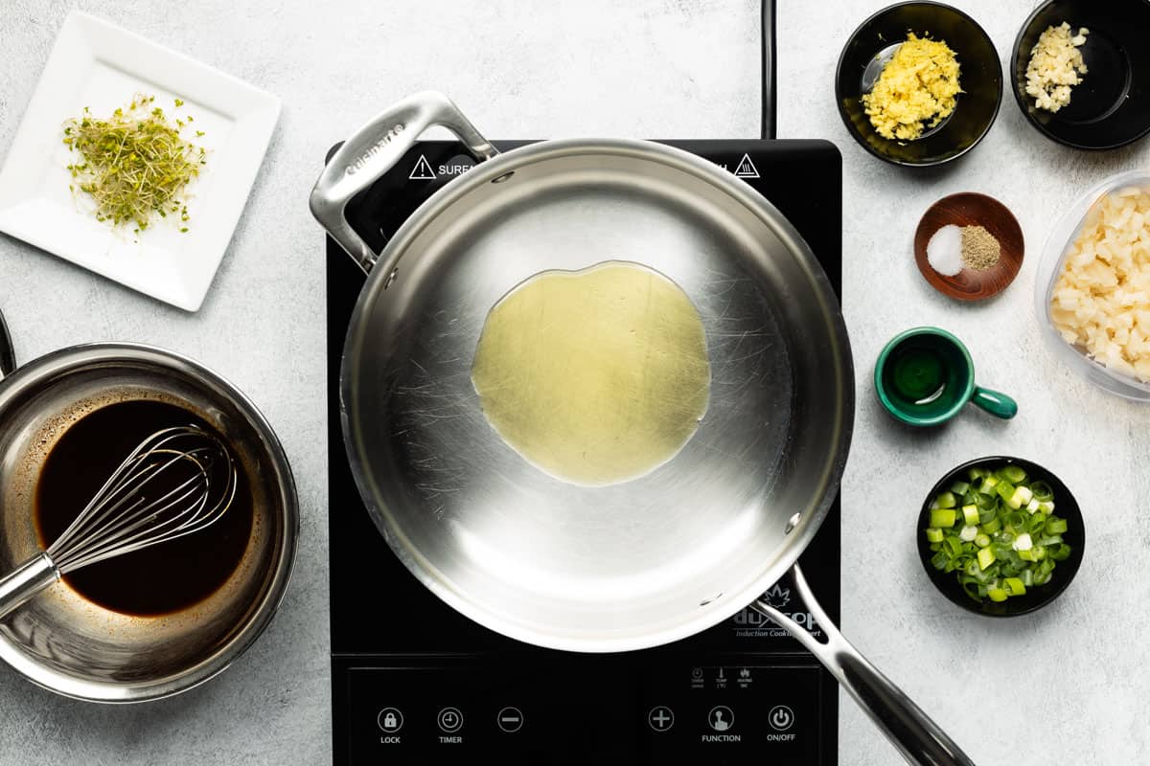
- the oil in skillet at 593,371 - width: 134 millimetres
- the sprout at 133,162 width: 85 millimetres
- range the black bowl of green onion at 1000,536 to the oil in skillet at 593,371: 268 millimetres
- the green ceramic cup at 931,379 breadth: 60 millimetres
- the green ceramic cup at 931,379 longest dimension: 89 millimetres
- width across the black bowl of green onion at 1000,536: 99 millimetres
